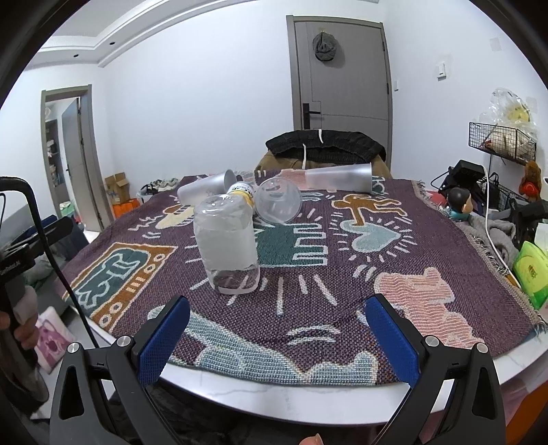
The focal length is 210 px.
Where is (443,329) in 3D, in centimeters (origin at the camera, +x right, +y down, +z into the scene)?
(17.6, 10.0, 15.5)

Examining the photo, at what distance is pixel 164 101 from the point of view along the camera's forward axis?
1.622 metres

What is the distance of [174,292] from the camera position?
24.2 cm

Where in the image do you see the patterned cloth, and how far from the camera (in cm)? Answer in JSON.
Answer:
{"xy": [341, 273], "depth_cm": 25.3}

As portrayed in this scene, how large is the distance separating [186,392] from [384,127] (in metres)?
2.042

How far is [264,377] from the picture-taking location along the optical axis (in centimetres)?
14.6

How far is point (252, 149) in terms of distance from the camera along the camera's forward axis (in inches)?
70.98

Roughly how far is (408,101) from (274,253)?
1.599m

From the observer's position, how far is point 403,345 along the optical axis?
0.063 m

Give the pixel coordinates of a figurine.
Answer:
[461,202]

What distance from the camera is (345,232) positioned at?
13.97 inches

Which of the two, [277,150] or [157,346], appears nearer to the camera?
[157,346]

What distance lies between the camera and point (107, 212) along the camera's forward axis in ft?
6.950

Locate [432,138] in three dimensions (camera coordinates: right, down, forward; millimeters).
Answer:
(927, -578, 914)

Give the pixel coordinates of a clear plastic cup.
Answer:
[227,245]

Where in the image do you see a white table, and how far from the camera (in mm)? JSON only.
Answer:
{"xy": [308, 401], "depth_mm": 128}

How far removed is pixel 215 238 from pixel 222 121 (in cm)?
188.7

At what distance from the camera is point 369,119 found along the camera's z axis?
151.2 centimetres

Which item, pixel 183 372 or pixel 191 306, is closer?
pixel 183 372

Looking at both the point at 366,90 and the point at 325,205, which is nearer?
the point at 325,205

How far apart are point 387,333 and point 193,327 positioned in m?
0.187
